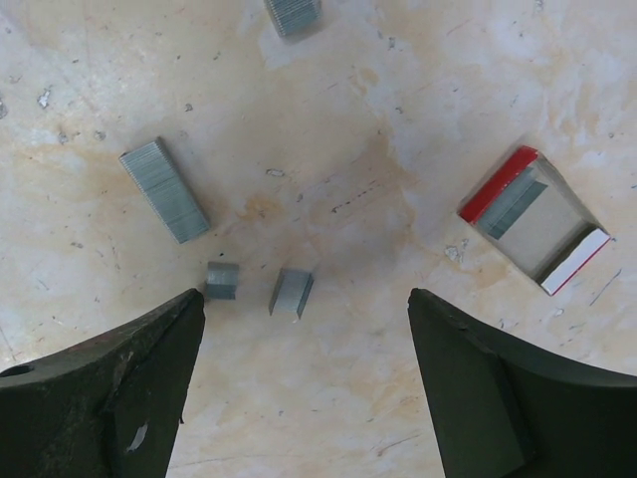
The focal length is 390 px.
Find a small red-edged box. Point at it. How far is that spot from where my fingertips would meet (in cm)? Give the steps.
Where the fingertips would meet: pixel (308, 295), depth ~ 14.9 cm
Small red-edged box: pixel (525, 209), depth ~ 16.1 cm
Forward = object depth - fingertip depth = 16.1 - 14.9 = 1.2 cm
Right of the fingertips ~ 9.0 cm
Down from the fingertips ~ -3.4 cm
Straight-line distance = sqrt(forward**2 + right**2 + down**2) = sqrt(1.2**2 + 9.0**2 + (-3.4)**2) = 9.7 cm
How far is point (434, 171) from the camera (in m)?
0.152
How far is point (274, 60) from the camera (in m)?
0.122
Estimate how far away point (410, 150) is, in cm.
14.6
